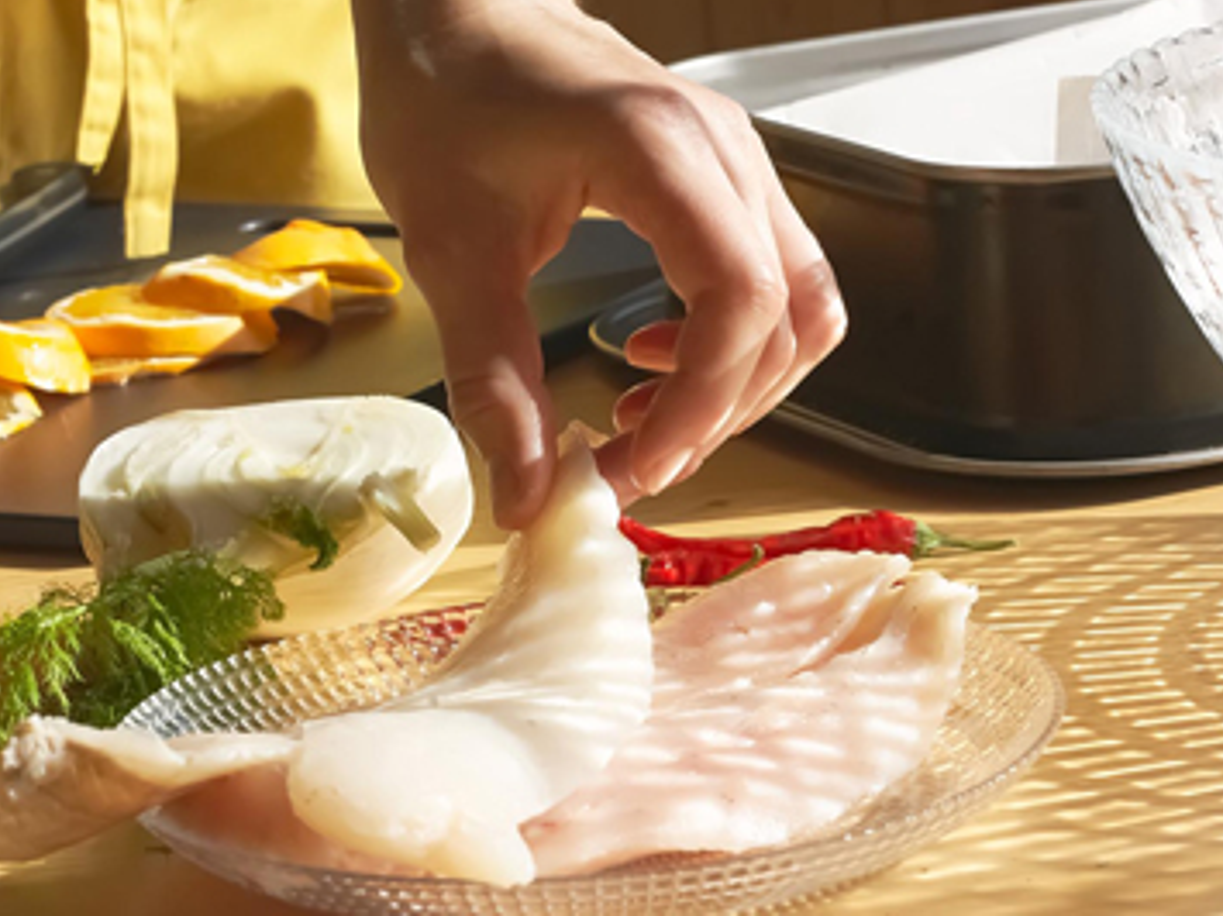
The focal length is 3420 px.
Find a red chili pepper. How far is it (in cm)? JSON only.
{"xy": [790, 542], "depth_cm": 102.5}
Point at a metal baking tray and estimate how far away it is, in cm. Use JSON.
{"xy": [980, 290], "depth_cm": 106.4}
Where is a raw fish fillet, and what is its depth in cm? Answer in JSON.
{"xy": [418, 742], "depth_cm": 81.1}
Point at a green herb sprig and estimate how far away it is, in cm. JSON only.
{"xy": [118, 642], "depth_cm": 92.4}
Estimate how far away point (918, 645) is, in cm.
87.1
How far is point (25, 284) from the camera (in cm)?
141.5
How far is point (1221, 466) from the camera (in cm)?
106.9
